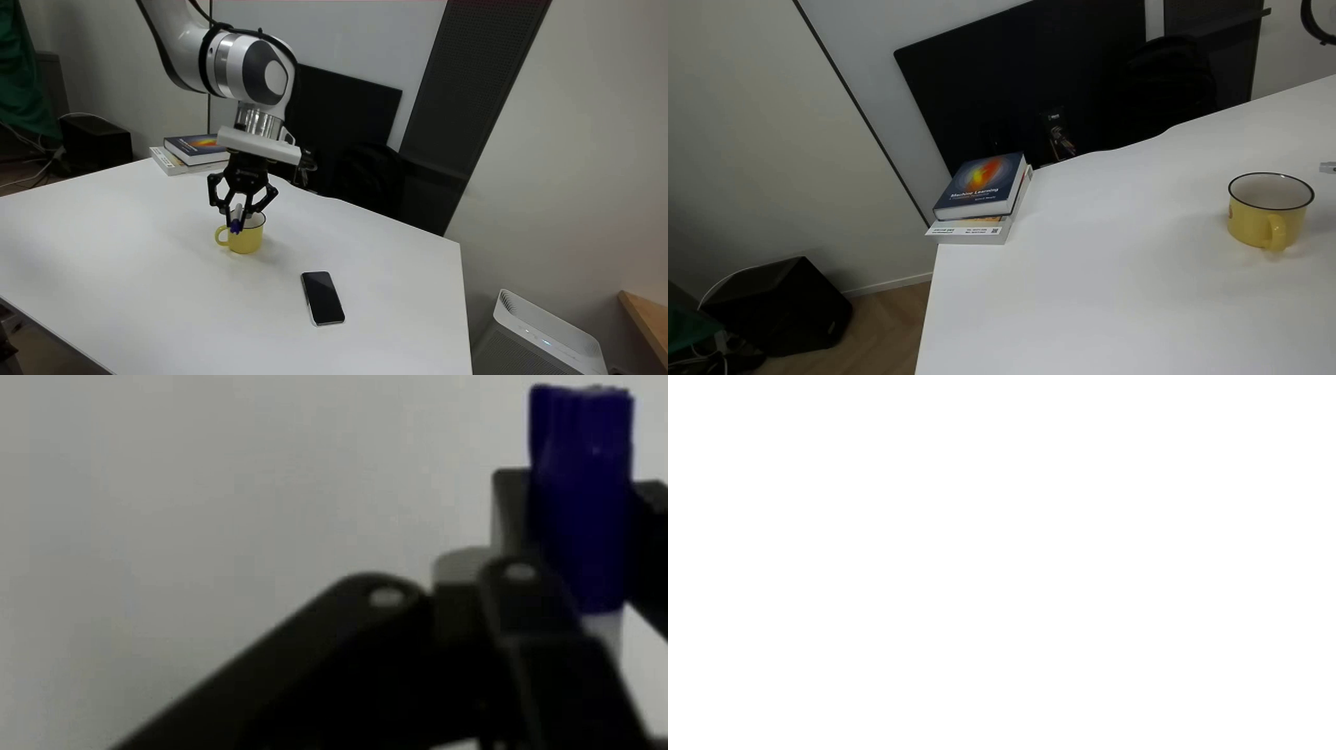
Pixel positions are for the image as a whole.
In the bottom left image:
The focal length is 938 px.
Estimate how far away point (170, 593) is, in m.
0.314
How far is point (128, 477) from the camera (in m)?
0.311
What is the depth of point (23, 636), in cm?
30.7
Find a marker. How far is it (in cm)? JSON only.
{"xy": [581, 499], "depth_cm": 15.7}
